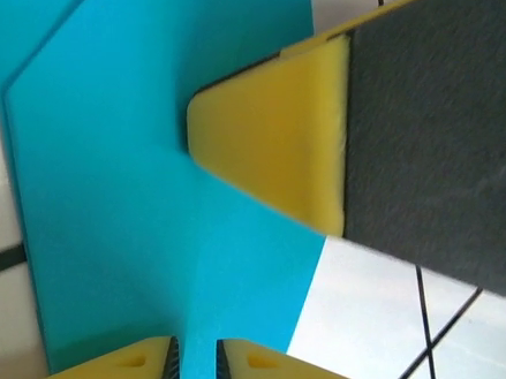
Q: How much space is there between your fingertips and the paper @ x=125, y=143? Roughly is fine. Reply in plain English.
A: Looks like 2in.
